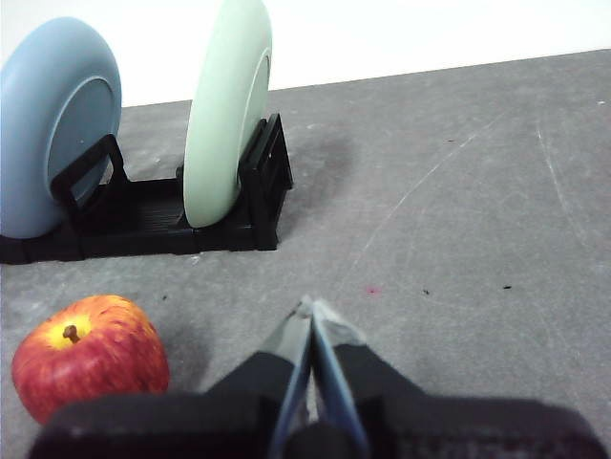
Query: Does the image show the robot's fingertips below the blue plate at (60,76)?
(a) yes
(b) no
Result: a
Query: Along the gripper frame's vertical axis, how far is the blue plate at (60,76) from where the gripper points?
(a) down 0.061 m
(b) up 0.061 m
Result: b
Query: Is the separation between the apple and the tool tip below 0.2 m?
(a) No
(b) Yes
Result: b
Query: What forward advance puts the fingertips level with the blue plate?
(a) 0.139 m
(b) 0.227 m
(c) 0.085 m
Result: b
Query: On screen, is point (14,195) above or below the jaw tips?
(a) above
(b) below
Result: a
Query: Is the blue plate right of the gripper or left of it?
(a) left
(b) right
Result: a
